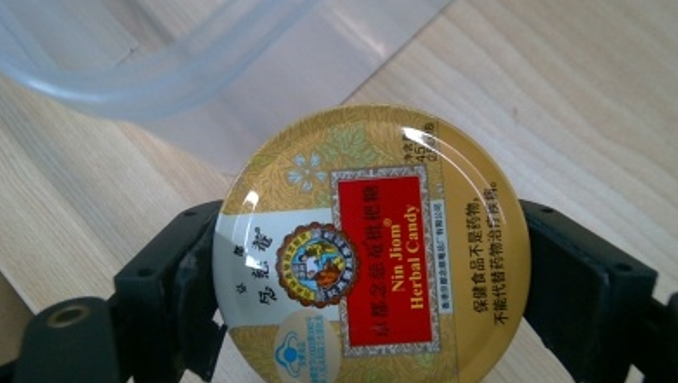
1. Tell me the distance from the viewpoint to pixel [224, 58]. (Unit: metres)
About 0.182 metres.
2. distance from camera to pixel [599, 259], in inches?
About 2.6 inches.
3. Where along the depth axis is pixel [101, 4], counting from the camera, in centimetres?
About 19.0 centimetres.
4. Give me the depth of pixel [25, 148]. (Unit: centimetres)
About 17.7 centimetres.
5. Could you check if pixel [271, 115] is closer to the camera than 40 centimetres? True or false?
True.
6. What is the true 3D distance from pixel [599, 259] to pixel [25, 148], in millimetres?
About 227 millimetres.
